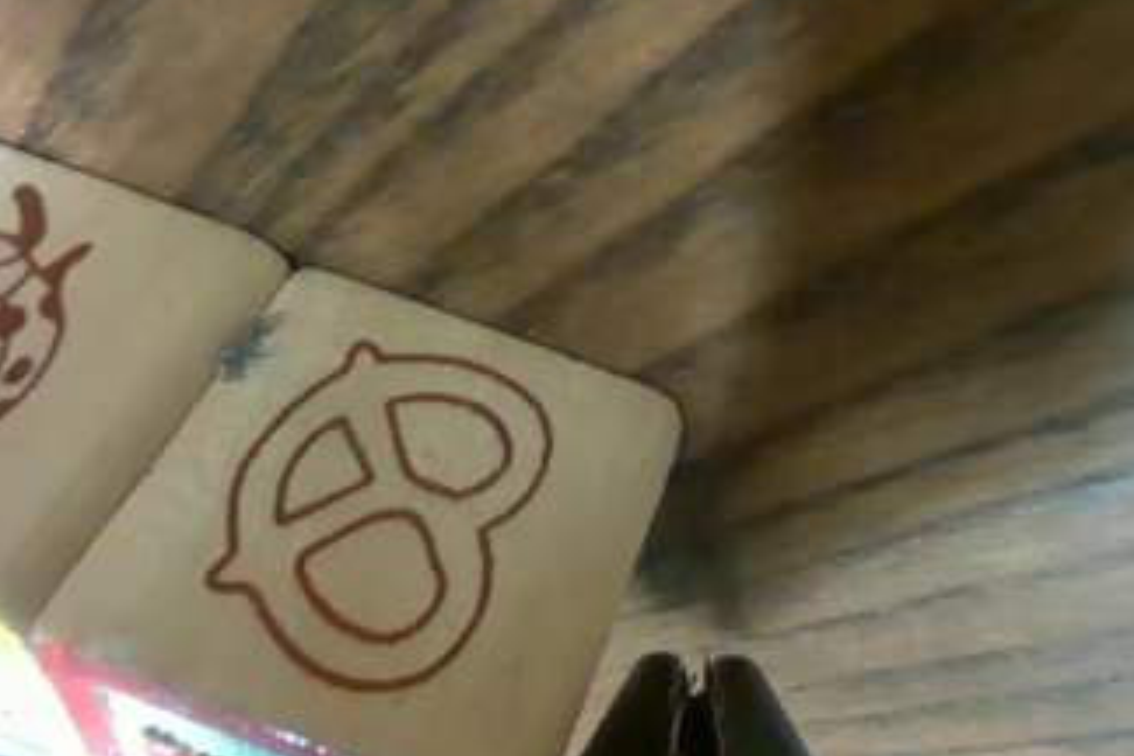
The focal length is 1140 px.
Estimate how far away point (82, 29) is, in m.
0.071
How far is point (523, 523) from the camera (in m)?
0.074
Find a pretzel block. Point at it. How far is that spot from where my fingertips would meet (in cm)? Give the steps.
Where the fingertips would meet: pixel (683, 716), depth ≈ 9.5 cm
Pretzel block: pixel (327, 624), depth ≈ 6.8 cm
Forward = object depth - fingertip depth = 6.8 - 9.5 = -2.7 cm
Right of the fingertips ≈ -2.1 cm
Down from the fingertips ≈ -1.5 cm
Straight-line distance = sqrt(forward^2 + right^2 + down^2) = sqrt((-2.7)^2 + (-2.1)^2 + (-1.5)^2) = 3.7 cm
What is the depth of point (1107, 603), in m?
0.082
